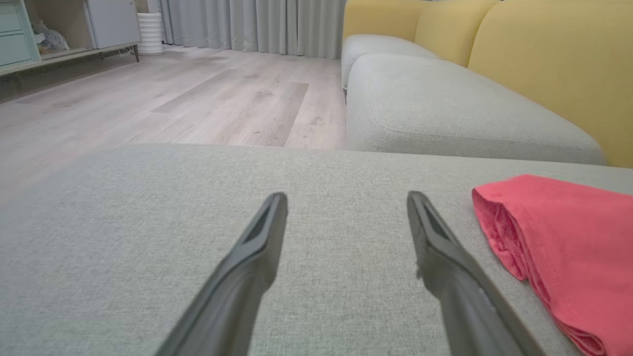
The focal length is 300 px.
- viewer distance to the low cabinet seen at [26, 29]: 1.64 m
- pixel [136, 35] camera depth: 2.55 m
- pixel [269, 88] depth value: 2.12 m
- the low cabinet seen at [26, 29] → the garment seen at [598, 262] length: 2.42 m
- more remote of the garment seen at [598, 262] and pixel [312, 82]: pixel [312, 82]
